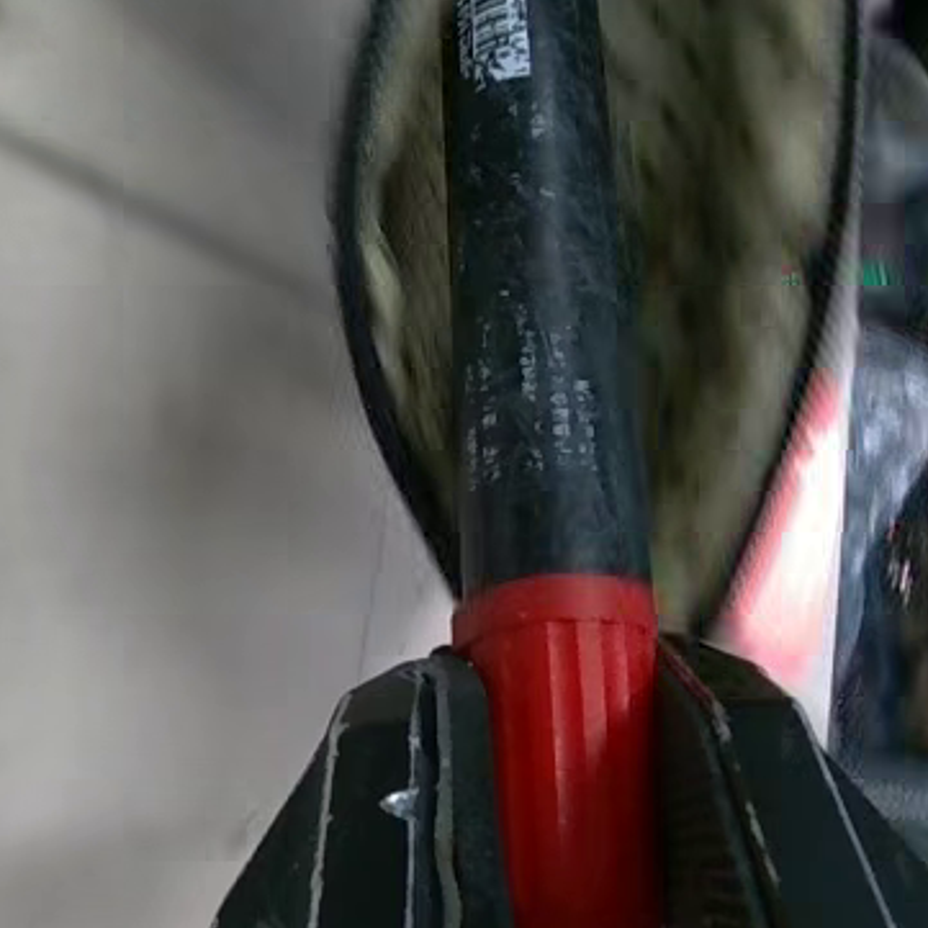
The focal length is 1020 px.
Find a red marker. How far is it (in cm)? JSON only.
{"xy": [535, 343], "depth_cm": 10.2}
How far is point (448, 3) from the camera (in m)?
0.119
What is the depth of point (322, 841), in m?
0.067
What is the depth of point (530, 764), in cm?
8.6
